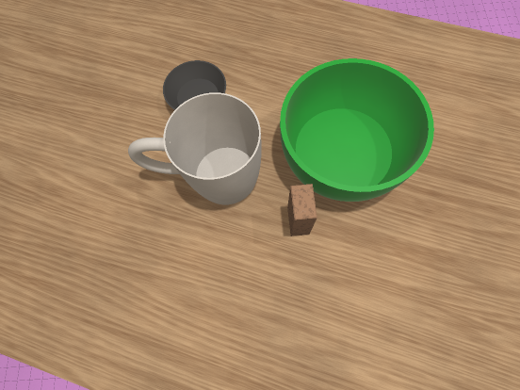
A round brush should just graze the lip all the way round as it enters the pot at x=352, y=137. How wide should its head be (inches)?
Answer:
4.4 inches
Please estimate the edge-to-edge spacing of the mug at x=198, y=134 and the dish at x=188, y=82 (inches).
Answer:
1.1 inches
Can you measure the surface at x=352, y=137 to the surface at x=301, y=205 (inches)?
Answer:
4.4 inches
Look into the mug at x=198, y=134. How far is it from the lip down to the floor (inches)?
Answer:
2.8 inches
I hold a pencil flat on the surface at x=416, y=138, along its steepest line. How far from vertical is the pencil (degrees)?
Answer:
6 degrees
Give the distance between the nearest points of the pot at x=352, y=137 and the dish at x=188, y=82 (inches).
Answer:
2.6 inches
